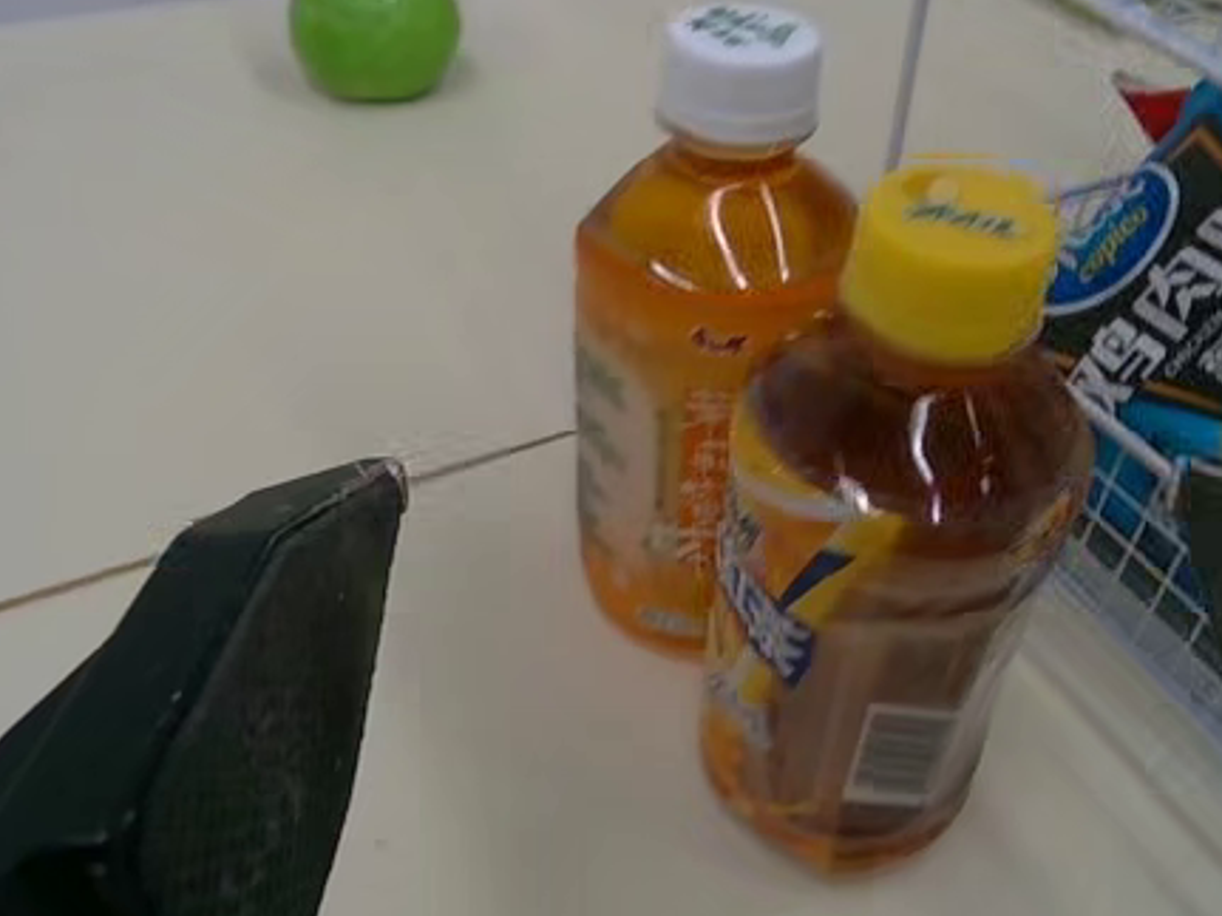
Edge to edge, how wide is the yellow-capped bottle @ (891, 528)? 0.057 meters
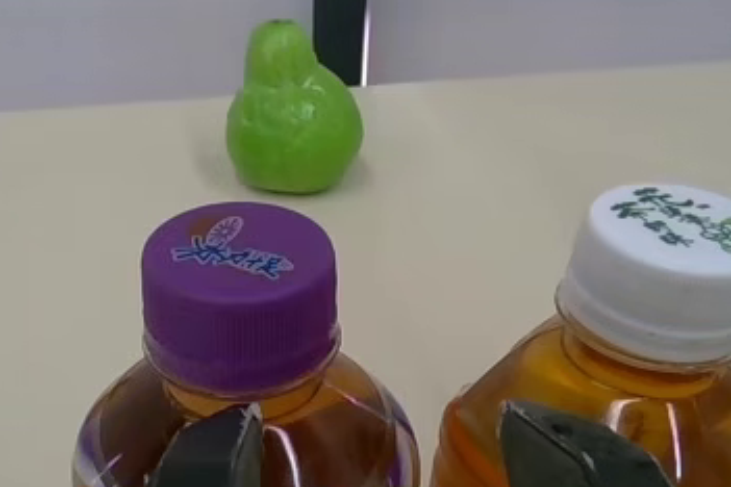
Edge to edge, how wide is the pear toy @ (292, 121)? 0.070 meters
